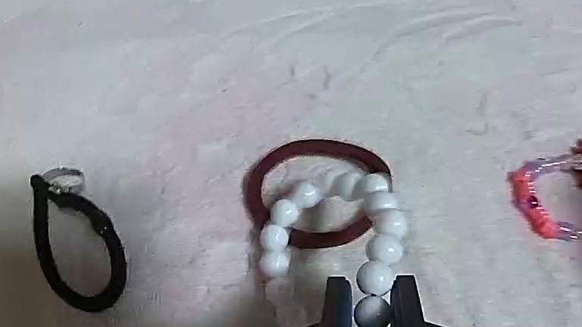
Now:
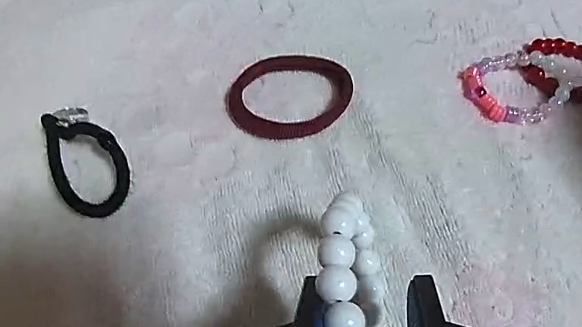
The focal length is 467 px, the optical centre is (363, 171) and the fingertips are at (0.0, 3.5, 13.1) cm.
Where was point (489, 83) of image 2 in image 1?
[541, 190]
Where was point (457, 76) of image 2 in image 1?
[507, 178]
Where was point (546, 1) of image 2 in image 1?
out of view
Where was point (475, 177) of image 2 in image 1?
[519, 308]
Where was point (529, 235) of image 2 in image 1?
out of view
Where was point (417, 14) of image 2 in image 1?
[467, 96]
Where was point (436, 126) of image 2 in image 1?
[482, 243]
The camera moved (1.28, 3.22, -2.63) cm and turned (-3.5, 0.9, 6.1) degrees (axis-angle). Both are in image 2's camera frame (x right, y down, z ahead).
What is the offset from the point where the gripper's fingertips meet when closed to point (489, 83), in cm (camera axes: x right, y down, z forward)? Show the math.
Same point in image 1: (541, 190)
Lens distortion: small
With the camera's turn undone = (541, 190) rotated by (3.5, -0.9, -6.1) degrees = (532, 143)
Disparity in y = 143 - 83 = 60 px
Pixels from centre = 143 - 171 = -28 px
Depth = (focal length * move down - pixels from centre * move ahead) / disparity = (467 * 3.22 - (-28) * (-2.63)) / 60 = (1503.74 - 73.64) / 60 = 1430.1 / 60 = 23.8 cm
Right of the camera ≈ 6.7 cm
Down from the camera ≈ -4.7 cm
Offset = (right, down, depth) - fingertips = (6.7, -4.7, 23.8) - (0.0, 3.5, 13.1) = (6.7, -8.2, 10.7) cm
Would the fingertips close on that exact spot? no
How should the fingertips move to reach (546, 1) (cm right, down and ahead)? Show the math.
Same point in image 1: out of view, so can't triangulate
Depth ≈ 30.2 cm
Right of the camera ≈ 13.2 cm
Down from the camera ≈ -12.3 cm
Offset = (right, down, depth) - fingertips = (13.2, -12.3, 30.2) - (0.0, 3.5, 13.1) = (13.2, -15.8, 17.1) cm
Would the fingertips close on that exact spot? no
